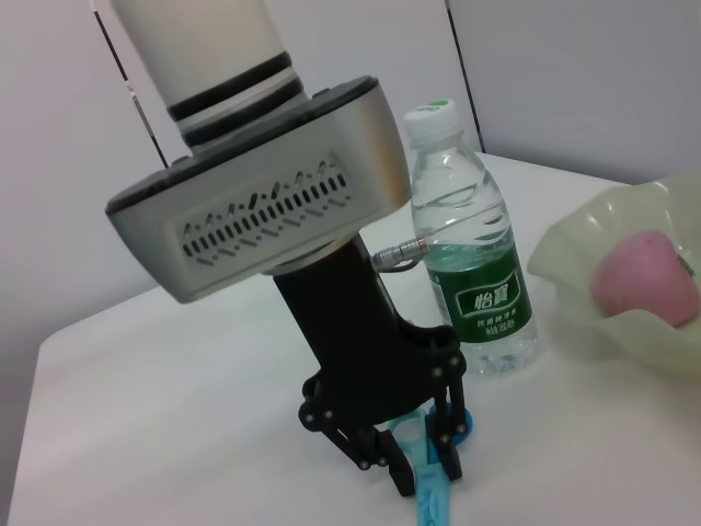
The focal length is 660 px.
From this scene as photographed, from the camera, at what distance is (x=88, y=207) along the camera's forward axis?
78.2cm

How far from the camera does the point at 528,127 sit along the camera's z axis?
0.808 m

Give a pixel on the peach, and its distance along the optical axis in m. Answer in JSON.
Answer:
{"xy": [646, 275], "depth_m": 0.413}

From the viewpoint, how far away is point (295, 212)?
9.60 inches

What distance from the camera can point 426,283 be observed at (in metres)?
0.599

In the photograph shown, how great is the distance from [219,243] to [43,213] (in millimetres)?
603

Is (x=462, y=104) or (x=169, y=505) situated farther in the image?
(x=462, y=104)

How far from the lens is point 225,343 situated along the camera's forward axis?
619mm

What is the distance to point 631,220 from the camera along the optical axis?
494 millimetres

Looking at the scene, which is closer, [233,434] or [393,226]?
[233,434]

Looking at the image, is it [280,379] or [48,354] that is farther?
[48,354]

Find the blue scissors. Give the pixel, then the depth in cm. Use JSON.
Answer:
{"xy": [435, 503], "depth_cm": 34.9}

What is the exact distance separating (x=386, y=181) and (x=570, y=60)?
51.7cm

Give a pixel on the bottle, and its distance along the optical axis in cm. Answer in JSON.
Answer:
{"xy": [471, 258], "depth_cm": 40.4}

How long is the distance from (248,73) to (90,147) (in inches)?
22.94

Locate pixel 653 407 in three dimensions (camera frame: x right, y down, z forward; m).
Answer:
(0.165, 0.080, 0.374)

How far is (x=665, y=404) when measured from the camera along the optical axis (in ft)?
1.219

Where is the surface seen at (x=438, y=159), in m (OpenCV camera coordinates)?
(0.048, -0.063, 0.396)

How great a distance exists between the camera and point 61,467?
51.3 centimetres

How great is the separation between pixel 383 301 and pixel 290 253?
66 millimetres
